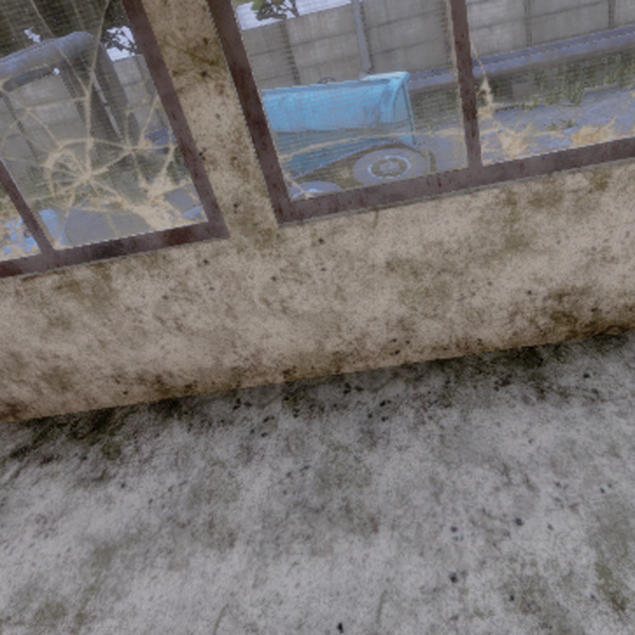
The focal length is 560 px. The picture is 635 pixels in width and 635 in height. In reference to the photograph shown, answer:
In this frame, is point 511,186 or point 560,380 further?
point 560,380

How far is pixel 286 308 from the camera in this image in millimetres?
2449

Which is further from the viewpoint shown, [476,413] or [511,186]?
[476,413]

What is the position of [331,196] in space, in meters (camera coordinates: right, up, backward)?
(0.06, 0.48, -2.13)

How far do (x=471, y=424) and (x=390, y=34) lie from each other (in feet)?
67.4

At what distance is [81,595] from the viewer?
212 cm

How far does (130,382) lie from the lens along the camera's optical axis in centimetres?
279

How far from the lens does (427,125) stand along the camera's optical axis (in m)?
17.4

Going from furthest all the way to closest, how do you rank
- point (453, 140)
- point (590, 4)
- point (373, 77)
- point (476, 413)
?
point (590, 4)
point (453, 140)
point (373, 77)
point (476, 413)

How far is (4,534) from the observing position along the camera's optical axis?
95.7 inches

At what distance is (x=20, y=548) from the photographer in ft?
7.73

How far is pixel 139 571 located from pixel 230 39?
189 cm

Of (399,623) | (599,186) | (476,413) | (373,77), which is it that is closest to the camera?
(399,623)

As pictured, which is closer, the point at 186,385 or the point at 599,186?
the point at 599,186

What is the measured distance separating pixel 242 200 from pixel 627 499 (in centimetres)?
169

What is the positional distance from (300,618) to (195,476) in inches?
30.2

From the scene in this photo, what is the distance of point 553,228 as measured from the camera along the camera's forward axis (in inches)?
83.5

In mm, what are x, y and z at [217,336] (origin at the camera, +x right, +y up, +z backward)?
(-445, -70, -2572)

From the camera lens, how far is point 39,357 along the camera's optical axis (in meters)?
2.72

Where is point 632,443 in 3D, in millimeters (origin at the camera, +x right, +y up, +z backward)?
(1120, -434, -1998)

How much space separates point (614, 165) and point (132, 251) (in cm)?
192

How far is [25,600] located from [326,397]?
1.32 m

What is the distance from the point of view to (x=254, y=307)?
245cm
